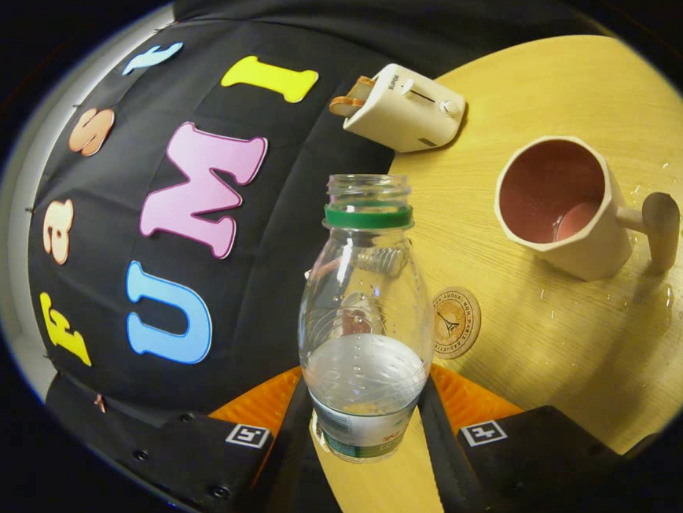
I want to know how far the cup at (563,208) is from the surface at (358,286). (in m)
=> About 0.207 m, straight-line.
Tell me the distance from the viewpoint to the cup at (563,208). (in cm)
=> I'd say 15.9 cm.
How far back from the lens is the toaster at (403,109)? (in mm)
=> The depth is 324 mm.
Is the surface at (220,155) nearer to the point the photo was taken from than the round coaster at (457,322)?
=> nope
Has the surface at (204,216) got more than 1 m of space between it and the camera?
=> nope
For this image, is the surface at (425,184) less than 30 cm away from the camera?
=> nope
